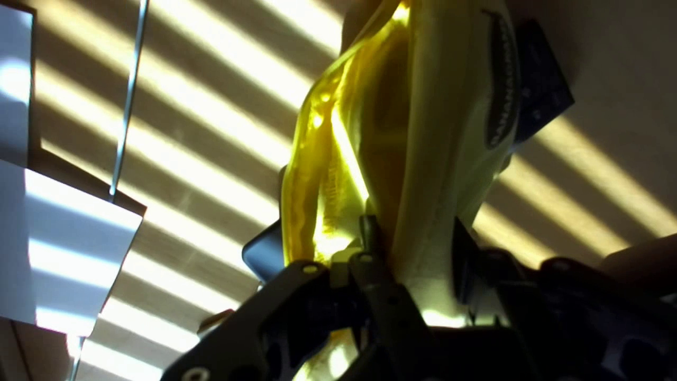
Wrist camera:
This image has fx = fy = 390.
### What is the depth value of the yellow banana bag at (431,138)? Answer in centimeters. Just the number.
12.7

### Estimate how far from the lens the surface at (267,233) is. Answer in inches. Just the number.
7.0

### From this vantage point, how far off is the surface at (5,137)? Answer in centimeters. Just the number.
17.6

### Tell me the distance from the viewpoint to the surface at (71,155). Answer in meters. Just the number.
0.183

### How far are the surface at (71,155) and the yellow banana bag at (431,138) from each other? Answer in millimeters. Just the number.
166

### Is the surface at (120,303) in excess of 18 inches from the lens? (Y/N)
N.

